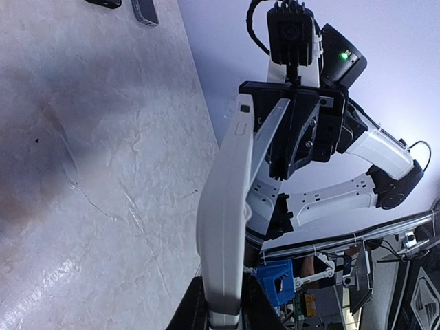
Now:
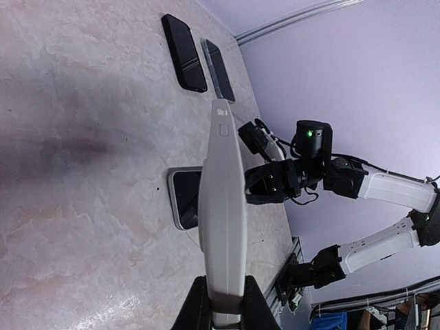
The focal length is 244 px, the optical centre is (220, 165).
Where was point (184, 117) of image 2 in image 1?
[84, 36]
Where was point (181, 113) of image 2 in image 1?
[79, 31]
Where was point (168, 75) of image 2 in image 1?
out of view
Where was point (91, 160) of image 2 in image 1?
out of view
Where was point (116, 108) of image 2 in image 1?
out of view
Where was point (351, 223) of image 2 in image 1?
hidden
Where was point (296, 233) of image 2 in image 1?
hidden
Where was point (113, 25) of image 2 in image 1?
out of view
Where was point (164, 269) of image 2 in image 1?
[61, 263]
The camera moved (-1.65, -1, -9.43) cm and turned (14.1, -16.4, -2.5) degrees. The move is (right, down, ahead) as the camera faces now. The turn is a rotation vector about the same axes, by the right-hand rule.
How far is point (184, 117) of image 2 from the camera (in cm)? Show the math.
In image 1: (84, 36)
Lens distortion: too large to triangulate
Estimated depth ≈ 35.3 cm
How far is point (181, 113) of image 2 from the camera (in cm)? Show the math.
In image 1: (79, 31)
Lens distortion: too large to triangulate
Estimated depth ≈ 34.7 cm
